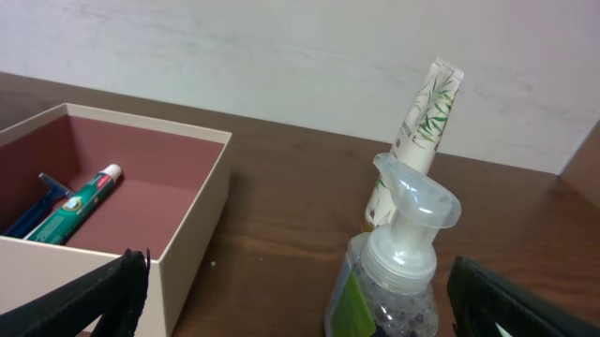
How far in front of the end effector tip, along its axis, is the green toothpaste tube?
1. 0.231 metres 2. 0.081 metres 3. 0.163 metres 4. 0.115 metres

3

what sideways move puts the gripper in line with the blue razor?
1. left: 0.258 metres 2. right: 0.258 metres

1

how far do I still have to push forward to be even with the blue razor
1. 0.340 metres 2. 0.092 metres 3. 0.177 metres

3

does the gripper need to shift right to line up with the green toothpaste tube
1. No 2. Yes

1

